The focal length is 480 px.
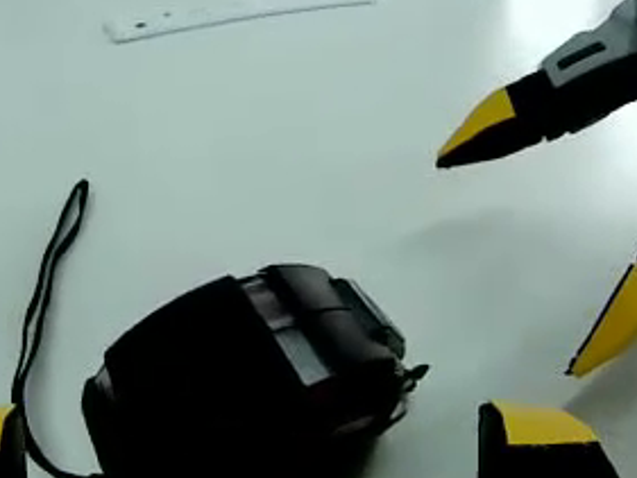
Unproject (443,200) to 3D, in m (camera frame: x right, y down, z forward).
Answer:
(0.071, -0.021, 0.268)

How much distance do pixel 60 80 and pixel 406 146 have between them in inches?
10.23

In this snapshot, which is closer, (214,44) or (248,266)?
(248,266)

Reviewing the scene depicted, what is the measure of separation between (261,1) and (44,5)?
245 mm

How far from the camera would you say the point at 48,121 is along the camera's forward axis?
27.8 cm

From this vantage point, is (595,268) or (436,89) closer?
(595,268)

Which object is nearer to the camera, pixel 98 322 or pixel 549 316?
pixel 98 322

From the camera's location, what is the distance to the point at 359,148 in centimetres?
29.2

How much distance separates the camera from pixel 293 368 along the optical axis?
9.8 centimetres

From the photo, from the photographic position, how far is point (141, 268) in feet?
0.693

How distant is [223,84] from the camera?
1.079ft

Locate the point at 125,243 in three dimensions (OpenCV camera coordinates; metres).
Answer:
(-0.093, 0.004, 0.220)

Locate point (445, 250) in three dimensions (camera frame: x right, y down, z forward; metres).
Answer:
(0.065, 0.007, 0.242)

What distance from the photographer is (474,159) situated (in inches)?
8.92

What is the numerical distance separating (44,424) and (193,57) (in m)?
0.296

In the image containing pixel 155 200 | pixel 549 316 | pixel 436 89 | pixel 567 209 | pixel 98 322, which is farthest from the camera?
pixel 436 89

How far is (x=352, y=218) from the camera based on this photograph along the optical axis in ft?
0.822

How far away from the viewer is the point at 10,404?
15.5 centimetres

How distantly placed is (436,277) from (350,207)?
0.060 meters

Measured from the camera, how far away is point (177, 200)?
0.244 meters

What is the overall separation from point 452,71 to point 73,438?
1.250 ft

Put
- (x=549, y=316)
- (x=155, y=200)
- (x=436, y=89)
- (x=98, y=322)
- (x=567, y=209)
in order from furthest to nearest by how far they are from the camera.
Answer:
(x=436, y=89), (x=567, y=209), (x=155, y=200), (x=549, y=316), (x=98, y=322)

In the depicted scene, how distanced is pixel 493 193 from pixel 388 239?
8.2cm
